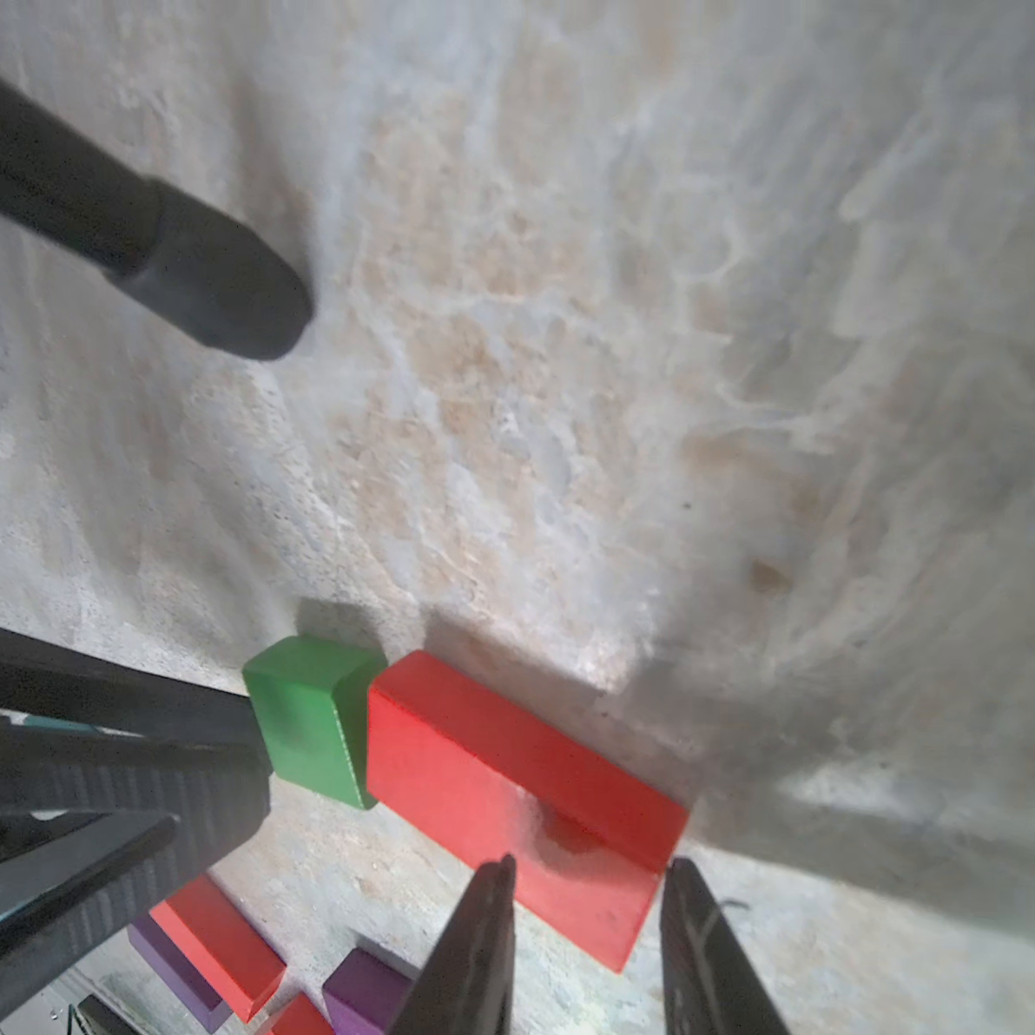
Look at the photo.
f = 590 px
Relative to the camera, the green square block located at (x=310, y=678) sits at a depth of 0.122 m.
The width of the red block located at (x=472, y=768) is 0.031 m.
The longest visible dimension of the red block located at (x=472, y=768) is 0.061 m.
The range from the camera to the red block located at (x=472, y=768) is 0.104 m.
